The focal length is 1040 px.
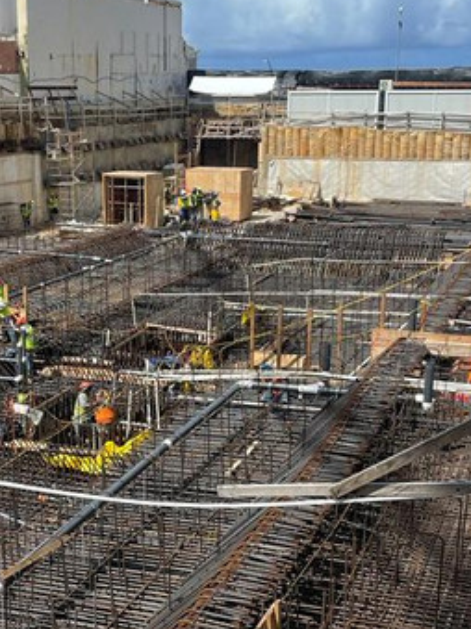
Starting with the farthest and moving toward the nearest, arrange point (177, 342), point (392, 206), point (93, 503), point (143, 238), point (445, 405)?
point (392, 206), point (143, 238), point (177, 342), point (445, 405), point (93, 503)

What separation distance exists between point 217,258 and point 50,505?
56.3 feet

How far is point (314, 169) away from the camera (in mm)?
43965

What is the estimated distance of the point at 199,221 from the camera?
3493 centimetres

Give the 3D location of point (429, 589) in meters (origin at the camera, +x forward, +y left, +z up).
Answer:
(10.71, -1.99, -2.83)

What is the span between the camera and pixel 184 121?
56.3m

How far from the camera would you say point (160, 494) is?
11.8m

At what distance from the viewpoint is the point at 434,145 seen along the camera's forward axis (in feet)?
142

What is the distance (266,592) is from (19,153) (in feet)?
106

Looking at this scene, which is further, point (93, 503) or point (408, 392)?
point (408, 392)

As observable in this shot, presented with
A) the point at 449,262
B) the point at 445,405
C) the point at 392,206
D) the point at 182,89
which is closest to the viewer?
the point at 445,405

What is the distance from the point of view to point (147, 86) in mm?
58498

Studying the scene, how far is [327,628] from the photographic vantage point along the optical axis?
9625mm

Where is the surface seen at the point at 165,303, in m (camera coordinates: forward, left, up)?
(23.88, 1.60, 0.25)

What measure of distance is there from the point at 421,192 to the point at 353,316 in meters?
21.8

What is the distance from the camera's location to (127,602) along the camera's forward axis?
32.4 ft

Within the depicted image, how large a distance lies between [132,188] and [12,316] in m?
17.8

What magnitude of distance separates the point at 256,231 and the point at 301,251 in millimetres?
3998

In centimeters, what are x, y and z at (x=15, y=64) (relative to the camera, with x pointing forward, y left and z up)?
(4557, 960, 1089)

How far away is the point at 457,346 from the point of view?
17.5 metres

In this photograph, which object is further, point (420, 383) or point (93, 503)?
point (420, 383)

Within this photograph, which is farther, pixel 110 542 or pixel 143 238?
pixel 143 238

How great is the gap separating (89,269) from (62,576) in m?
14.0
